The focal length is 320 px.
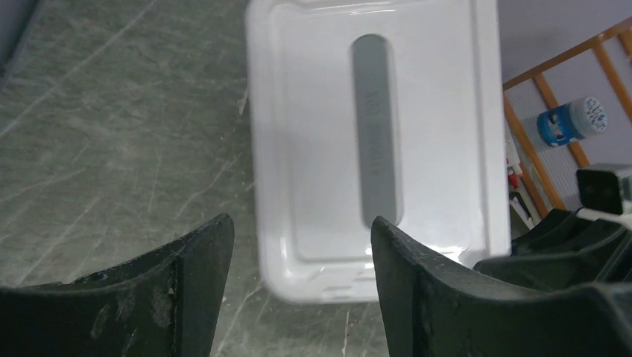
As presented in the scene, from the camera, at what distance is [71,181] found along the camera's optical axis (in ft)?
1.283

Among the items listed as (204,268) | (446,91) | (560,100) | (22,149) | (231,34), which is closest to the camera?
(204,268)

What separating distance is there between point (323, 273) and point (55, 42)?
457mm

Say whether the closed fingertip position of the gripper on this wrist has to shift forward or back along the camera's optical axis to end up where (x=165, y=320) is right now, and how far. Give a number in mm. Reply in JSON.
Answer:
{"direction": "back", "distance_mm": 69}

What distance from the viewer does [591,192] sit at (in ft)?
0.997

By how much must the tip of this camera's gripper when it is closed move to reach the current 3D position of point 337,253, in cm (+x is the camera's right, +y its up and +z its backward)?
(2.5, -4.3, -11.8)

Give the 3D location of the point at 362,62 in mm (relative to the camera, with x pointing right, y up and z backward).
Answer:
(40, 98, -268)

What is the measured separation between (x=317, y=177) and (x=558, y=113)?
0.474m

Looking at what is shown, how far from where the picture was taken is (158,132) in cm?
44.3

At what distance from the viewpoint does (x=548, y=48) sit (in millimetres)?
575

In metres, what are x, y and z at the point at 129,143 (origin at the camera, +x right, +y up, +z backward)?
(-0.248, 0.050, -0.426)

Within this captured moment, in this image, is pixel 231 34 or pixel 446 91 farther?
pixel 231 34

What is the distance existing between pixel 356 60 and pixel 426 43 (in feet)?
0.196

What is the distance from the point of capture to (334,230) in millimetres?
268

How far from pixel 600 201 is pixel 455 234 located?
0.505ft

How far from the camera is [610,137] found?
52.4 cm

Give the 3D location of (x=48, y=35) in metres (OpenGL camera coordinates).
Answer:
(-0.347, 0.189, -0.414)

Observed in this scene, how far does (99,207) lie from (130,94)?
160 mm

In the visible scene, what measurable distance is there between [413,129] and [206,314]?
0.215m

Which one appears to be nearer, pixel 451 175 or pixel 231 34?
pixel 451 175

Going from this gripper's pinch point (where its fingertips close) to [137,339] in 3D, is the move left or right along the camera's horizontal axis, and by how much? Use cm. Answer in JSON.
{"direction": "left", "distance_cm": 3.2}

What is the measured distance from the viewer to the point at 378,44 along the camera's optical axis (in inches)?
10.57

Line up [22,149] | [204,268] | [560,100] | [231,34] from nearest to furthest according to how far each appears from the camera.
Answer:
[204,268] < [22,149] < [231,34] < [560,100]

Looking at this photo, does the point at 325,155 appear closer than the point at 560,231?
Yes

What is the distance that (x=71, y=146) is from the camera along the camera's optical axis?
0.399 meters

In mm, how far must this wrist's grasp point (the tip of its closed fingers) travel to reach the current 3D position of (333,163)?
124

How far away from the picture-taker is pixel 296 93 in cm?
26.7
